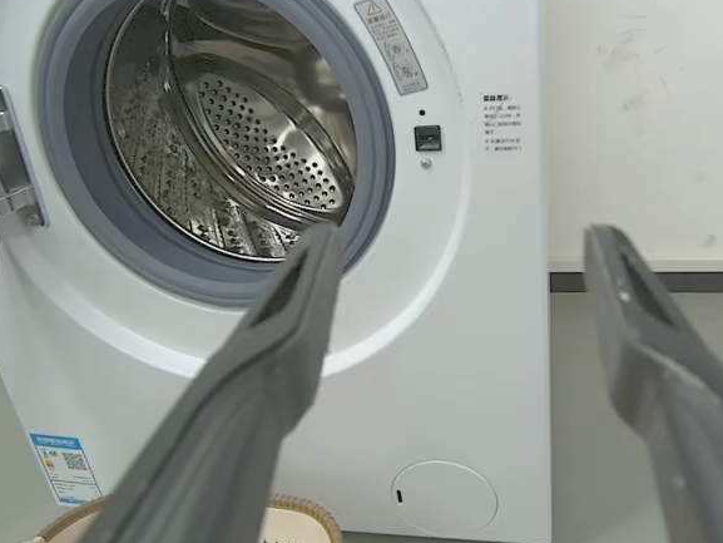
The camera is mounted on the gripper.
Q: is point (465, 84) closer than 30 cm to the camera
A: No.
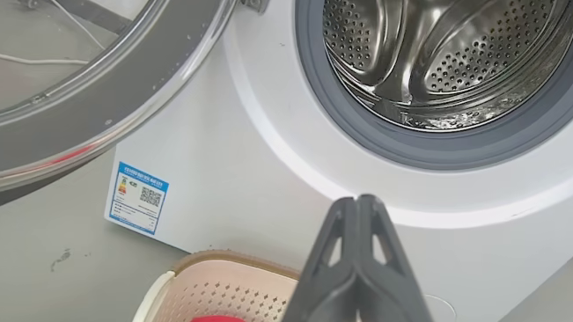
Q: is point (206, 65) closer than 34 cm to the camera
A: No.
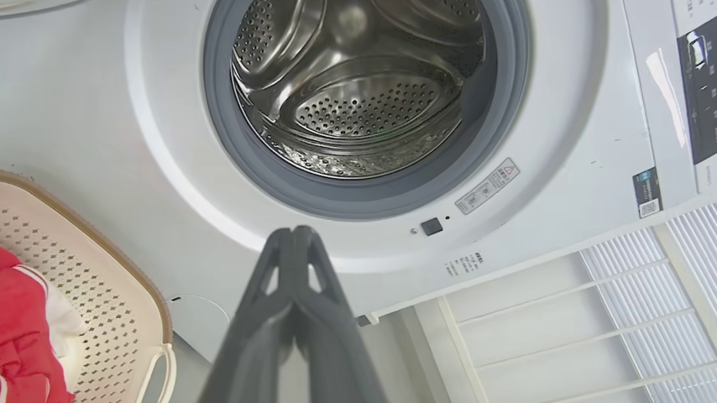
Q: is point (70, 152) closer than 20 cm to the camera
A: No.
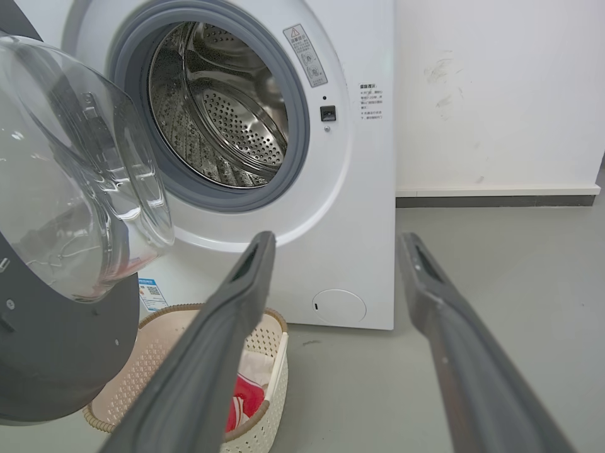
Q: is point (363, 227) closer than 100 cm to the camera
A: Yes.
